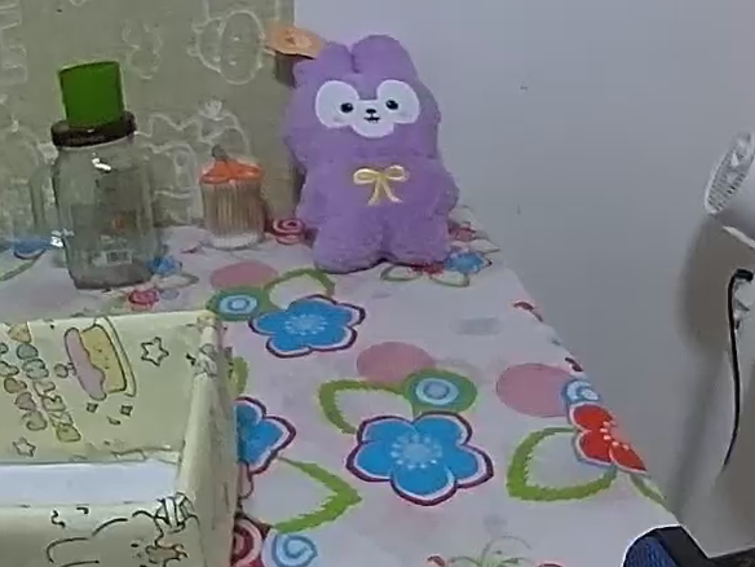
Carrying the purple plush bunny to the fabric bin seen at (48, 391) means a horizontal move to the left in the frame.
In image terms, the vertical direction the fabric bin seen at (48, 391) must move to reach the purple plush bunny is up.
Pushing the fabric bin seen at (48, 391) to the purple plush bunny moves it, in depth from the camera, farther
